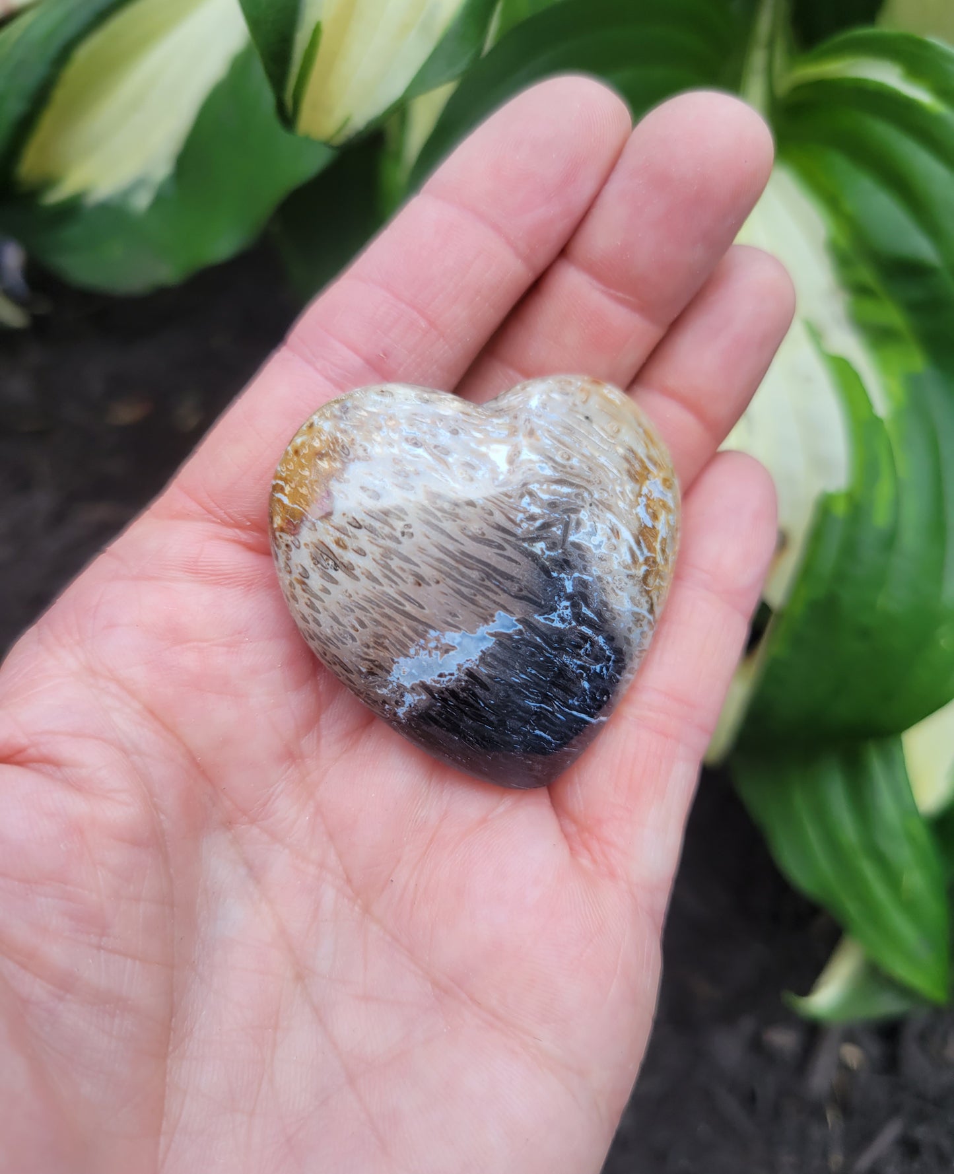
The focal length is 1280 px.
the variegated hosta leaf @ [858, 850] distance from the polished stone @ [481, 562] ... 84 mm
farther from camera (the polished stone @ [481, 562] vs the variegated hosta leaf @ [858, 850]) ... the variegated hosta leaf
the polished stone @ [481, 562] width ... 54 mm
